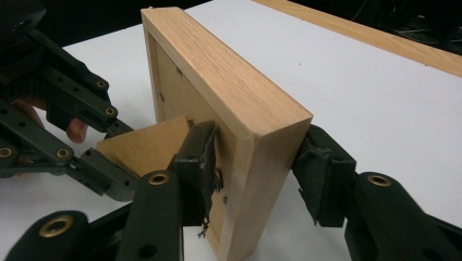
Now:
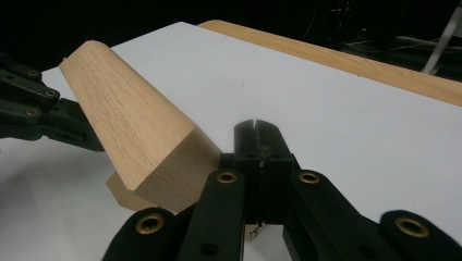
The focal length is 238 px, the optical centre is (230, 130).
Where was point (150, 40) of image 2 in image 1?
[204, 12]
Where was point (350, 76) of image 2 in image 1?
[416, 65]
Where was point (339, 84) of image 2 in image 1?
[403, 72]
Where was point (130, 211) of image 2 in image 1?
hidden
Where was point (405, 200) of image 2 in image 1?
out of view
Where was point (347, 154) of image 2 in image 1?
[409, 144]
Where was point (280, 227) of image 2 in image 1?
hidden
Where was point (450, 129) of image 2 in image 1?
out of view
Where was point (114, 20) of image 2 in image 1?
out of view
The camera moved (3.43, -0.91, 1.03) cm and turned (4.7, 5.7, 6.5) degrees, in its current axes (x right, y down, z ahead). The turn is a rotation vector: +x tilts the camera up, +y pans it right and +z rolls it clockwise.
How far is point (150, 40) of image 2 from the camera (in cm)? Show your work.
Same point in image 1: (204, 12)
Lens distortion: small
Corrected for the turn = (204, 12) rotated by (-4.7, -5.7, -6.5) degrees = (169, 38)
Disparity in x = 169 - 150 = 19 px
Pixels from centre = 169 - 230 = -61 px
Depth = (focal length × move right - pixels from centre × move ahead) / disparity = (238 × 3.43 - (-61) × 1.03) / 19 = (816.34 - (-62.83)) / 19 = 879.17 / 19 = 46.3 cm
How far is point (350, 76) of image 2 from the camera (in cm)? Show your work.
Same point in image 1: (416, 65)
Lens distortion: small
Corrected for the turn = (416, 65) rotated by (-4.7, -5.7, -6.5) degrees = (371, 72)
Disparity in x = 371 - 350 = 21 px
Pixels from centre = 371 - 230 = 141 px
Depth = (focal length × move right - pixels from centre × move ahead) / disparity = (238 × 3.43 - 141 × 1.03) / 21 = (816.34 - 145.23) / 21 = 671.11 / 21 = 32.0 cm
